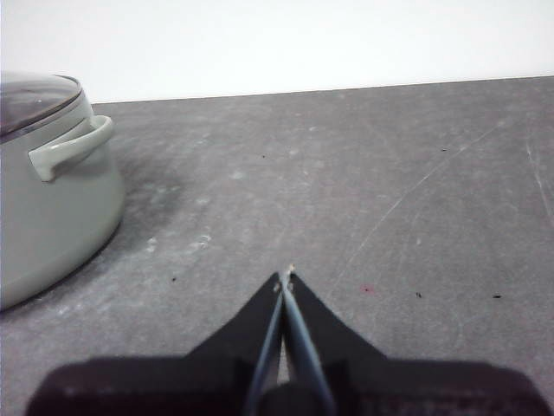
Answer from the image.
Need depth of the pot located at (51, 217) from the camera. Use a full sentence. Measured from the camera, the pot located at (51, 217) is 298 millimeters away.
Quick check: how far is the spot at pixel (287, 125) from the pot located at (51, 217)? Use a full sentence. The segment joining the spot at pixel (287, 125) and the pot located at (51, 217) has a length of 380 millimeters.
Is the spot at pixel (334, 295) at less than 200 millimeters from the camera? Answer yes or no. no
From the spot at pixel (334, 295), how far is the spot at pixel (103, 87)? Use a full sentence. The distance from the spot at pixel (334, 295) to the spot at pixel (103, 87) is 724 millimeters.
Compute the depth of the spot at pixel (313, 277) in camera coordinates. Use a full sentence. The spot at pixel (313, 277) is at a depth of 311 millimeters.
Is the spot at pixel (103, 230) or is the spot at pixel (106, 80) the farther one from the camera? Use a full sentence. Of the spot at pixel (103, 230) and the spot at pixel (106, 80), the more remote from the camera is the spot at pixel (106, 80).
